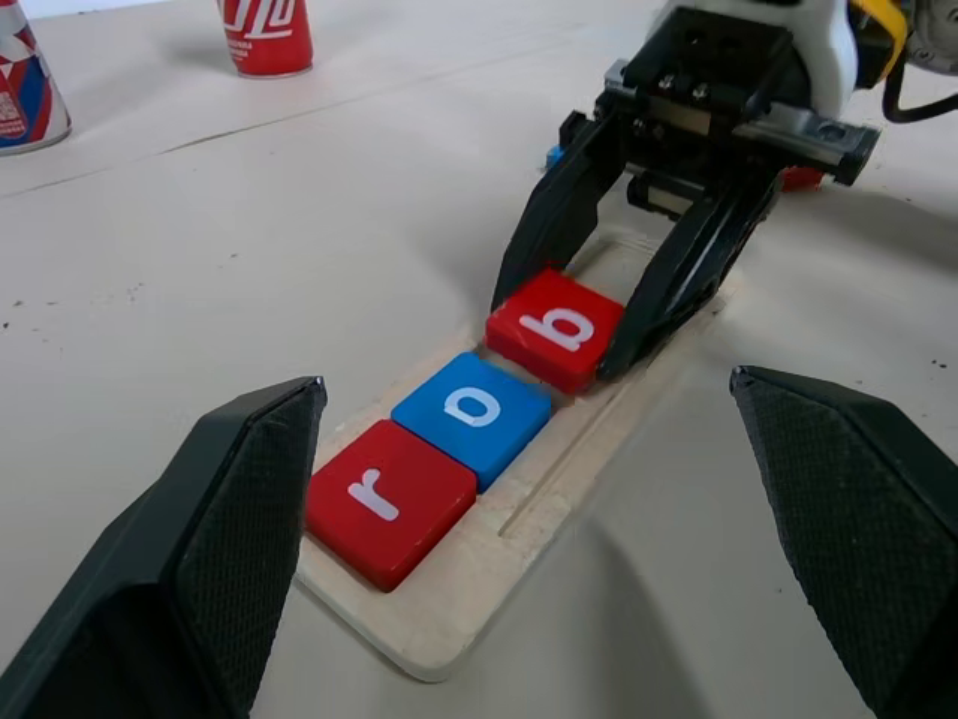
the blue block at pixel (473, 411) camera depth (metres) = 0.154
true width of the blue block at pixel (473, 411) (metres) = 0.032
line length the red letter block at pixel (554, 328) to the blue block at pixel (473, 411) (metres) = 0.033
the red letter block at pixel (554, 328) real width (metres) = 0.032
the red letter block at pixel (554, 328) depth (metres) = 0.163
